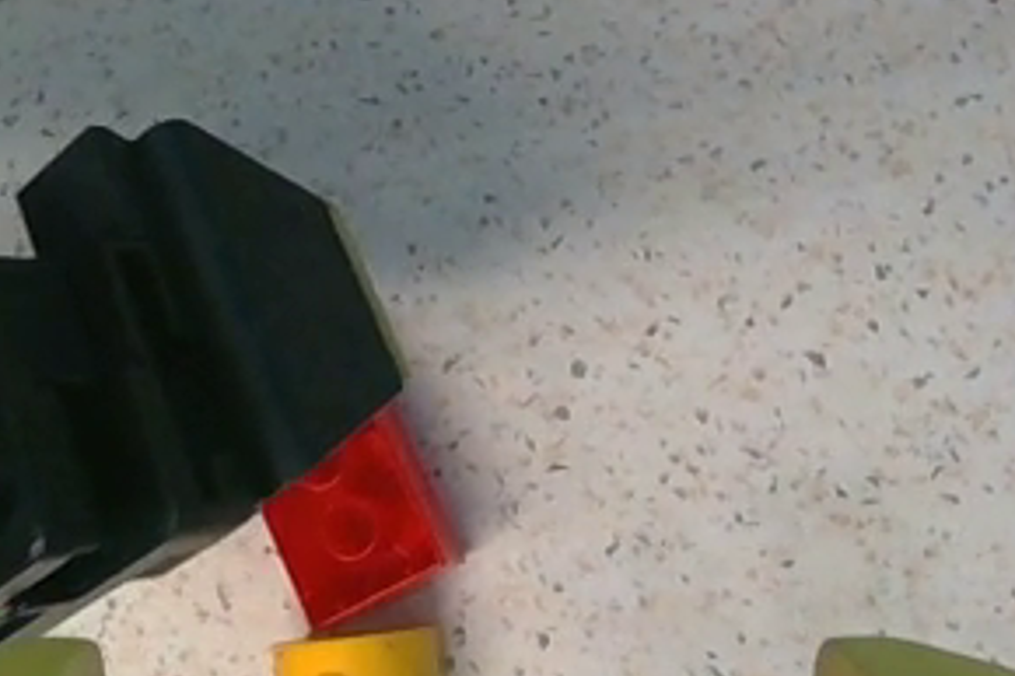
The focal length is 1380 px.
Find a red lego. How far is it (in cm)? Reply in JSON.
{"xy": [365, 523], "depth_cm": 28.3}
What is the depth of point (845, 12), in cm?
30.3
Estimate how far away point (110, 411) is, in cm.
18.5
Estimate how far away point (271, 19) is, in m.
0.339
